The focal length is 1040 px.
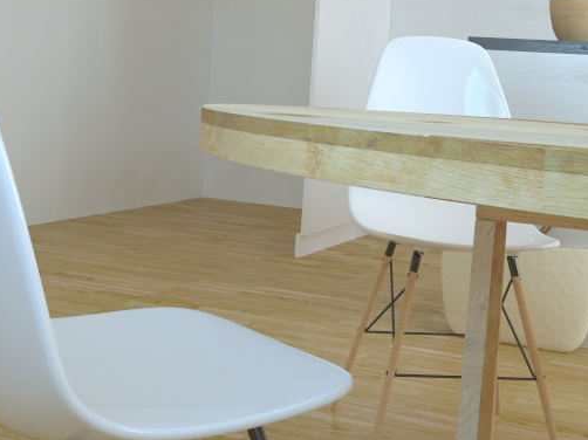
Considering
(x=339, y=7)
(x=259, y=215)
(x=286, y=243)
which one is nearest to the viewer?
(x=339, y=7)

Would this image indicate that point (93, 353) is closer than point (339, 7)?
Yes

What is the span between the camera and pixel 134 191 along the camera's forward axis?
18.9 feet

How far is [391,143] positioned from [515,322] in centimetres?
217

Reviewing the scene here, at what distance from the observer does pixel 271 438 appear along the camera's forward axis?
2284 millimetres

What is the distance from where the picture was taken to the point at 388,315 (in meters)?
3.54

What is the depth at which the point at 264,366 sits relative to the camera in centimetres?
115

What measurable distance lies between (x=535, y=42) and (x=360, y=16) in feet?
5.71

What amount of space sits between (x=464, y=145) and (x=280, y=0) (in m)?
5.24

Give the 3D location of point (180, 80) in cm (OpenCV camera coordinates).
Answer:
(-67, -83, 608)

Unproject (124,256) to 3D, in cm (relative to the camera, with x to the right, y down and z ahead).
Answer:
(-69, 15, 430)

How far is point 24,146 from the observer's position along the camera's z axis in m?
4.84

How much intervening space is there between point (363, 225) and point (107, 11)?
3441 mm

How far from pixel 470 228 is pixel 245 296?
145 cm

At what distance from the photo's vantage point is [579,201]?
39.4 inches

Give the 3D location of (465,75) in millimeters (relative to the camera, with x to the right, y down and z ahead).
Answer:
(414, -349, 2476)

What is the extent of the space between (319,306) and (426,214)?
4.12 feet

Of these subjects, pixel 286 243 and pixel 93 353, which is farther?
pixel 286 243

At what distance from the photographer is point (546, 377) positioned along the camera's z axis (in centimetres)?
290

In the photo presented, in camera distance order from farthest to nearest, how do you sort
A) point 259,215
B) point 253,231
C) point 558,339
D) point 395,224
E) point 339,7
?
point 259,215 > point 253,231 > point 339,7 > point 558,339 > point 395,224

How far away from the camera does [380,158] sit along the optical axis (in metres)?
1.15

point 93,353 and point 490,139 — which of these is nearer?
point 490,139

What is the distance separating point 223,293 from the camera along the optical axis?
372 cm
